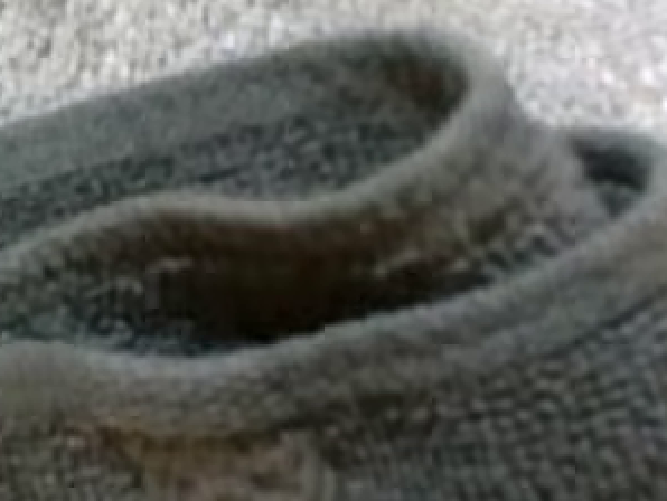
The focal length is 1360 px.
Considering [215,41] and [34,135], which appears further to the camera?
[215,41]

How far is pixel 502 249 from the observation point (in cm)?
13.2

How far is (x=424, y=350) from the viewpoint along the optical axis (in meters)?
0.120

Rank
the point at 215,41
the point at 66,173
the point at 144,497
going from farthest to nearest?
the point at 215,41
the point at 66,173
the point at 144,497

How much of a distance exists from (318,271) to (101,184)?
0.085 ft

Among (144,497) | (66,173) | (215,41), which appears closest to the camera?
(144,497)

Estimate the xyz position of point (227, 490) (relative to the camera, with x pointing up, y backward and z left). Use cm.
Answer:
(-2.1, -12.0, 0.9)

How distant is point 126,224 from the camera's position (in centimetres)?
13.4

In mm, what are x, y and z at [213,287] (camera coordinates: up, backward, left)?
(-4, -132, 12)

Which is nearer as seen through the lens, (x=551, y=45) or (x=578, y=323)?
(x=578, y=323)

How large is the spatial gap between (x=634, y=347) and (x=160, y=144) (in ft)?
0.174

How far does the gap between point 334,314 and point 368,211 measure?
1.1 cm

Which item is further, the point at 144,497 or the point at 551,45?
the point at 551,45

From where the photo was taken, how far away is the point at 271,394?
120 mm

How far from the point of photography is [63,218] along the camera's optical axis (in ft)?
0.455

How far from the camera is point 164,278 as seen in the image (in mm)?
133

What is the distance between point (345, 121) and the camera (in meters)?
0.144

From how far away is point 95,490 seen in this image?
0.122m

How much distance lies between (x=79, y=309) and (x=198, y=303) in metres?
0.012

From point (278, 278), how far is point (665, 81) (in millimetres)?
74

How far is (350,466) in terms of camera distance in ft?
0.392

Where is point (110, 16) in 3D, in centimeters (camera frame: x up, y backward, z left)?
(3.1, -18.1, 3.0)
